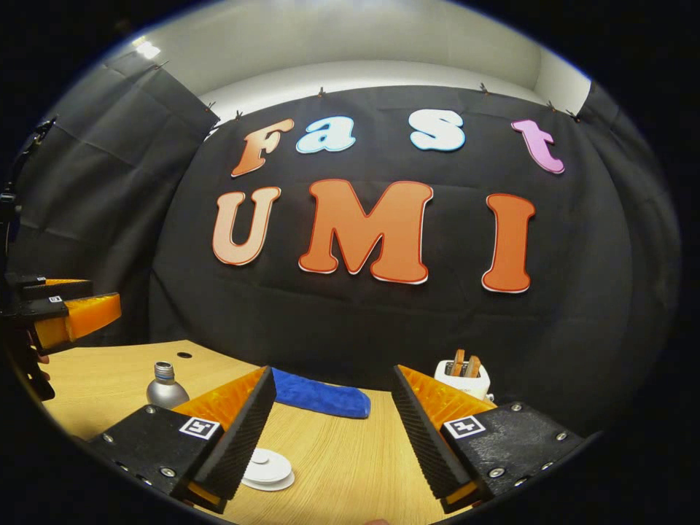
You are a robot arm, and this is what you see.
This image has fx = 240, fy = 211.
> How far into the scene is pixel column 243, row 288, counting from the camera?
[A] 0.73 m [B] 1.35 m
[A]
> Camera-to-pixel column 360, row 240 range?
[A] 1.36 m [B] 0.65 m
[B]
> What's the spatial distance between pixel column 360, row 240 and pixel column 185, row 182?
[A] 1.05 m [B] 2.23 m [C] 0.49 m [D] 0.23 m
[A]
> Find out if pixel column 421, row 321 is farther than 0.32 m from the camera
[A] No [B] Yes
[B]
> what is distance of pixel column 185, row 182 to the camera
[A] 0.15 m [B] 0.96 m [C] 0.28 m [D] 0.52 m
[B]
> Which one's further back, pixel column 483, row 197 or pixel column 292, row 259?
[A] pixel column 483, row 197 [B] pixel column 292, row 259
[B]
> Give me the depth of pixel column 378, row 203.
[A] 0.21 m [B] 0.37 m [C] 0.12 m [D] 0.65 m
[D]
